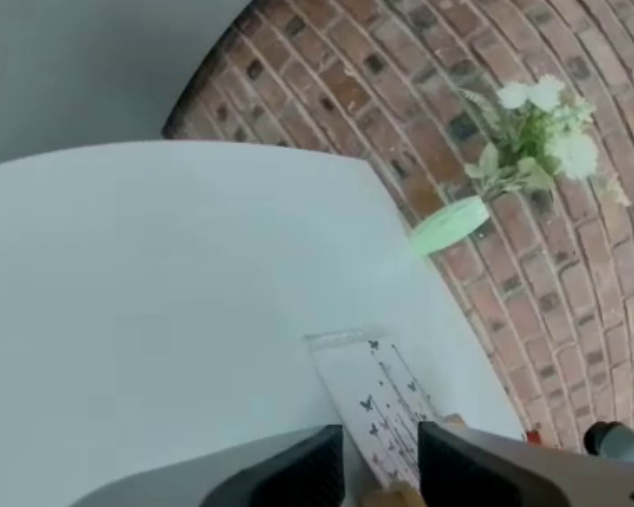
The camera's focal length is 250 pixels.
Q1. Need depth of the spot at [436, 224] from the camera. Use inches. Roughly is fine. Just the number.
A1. 14

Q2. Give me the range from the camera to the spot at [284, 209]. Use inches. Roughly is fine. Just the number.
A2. 7

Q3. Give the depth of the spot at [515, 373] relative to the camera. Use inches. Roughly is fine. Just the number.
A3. 16

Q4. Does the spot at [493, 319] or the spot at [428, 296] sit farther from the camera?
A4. spot at [493, 319]

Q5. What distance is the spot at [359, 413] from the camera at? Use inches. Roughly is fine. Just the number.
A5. 5

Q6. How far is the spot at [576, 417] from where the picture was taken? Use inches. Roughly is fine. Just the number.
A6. 13

